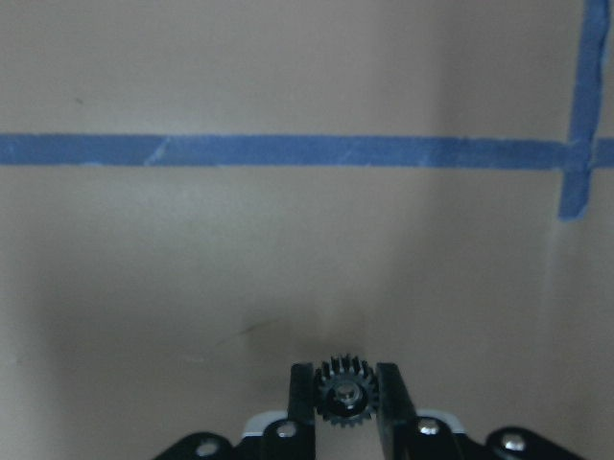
measured depth of point [480, 306]	0.17 m
3D distance between point [124, 427] and point [237, 57]	0.15 m
point [269, 234] depth estimate	0.17 m
